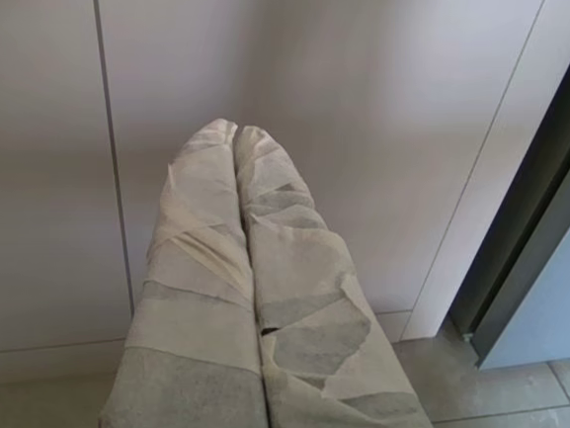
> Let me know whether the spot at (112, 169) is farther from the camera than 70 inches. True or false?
False
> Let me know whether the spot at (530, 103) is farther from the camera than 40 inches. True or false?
False
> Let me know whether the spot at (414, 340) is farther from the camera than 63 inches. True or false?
False
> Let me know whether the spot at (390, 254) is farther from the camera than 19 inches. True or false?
True
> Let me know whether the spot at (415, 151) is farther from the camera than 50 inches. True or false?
False
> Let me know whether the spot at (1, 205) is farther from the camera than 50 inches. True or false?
False
